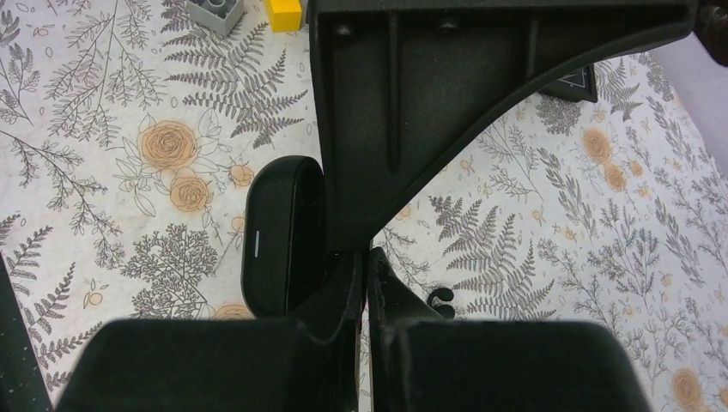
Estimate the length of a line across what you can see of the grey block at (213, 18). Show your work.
Physical span ≈ 3.9 cm
Edges: (191, 18), (240, 18)
Span in pixels = 240 − 191 = 49 px
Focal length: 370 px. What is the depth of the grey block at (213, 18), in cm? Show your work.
Depth = focal length × physical span / span in pixels = 370 × 3.9 / 49 = 29.4 cm
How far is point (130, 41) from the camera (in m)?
0.29
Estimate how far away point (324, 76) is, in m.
0.11
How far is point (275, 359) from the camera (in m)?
0.03
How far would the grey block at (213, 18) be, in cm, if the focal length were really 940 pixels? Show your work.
Depth = focal length × physical span / span in pixels = 940 × 3.9 / 49 = 74.8 cm
